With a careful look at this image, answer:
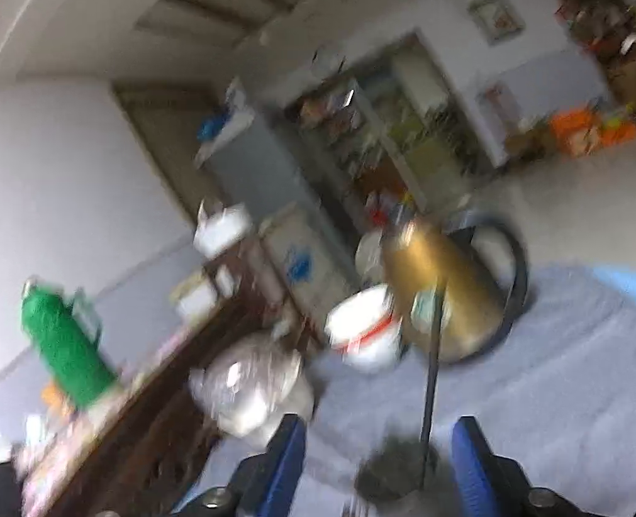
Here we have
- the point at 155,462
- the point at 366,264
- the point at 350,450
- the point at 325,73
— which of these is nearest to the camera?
the point at 350,450

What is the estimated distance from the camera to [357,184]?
4.751m

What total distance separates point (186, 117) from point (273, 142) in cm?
105.4

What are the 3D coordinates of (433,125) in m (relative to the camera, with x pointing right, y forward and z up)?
(1.425, 4.655, 1.766)

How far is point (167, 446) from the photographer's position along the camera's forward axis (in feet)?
2.149

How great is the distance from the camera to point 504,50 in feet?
12.270

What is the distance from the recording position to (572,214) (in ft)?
7.200

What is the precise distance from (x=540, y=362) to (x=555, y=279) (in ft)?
0.684

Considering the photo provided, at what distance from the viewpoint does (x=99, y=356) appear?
2.437 ft

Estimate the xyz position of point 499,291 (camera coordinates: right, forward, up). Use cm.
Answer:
(25.2, 49.8, -4.1)

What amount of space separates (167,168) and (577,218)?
9.556 ft

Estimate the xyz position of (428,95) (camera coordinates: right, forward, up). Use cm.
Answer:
(133.0, 453.6, 214.0)

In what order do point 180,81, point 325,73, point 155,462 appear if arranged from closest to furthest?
point 155,462 → point 180,81 → point 325,73

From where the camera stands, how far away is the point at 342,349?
0.619 meters

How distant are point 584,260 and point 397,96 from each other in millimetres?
3703

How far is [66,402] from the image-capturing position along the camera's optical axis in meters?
1.058

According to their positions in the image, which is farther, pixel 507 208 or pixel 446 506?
pixel 507 208

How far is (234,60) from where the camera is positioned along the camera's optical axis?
3977 millimetres

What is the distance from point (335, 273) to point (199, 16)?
2.517 meters

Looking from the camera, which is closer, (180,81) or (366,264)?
(366,264)

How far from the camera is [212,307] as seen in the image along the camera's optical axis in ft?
3.595

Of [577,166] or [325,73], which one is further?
[325,73]

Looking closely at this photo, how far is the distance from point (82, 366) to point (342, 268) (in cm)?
242.4
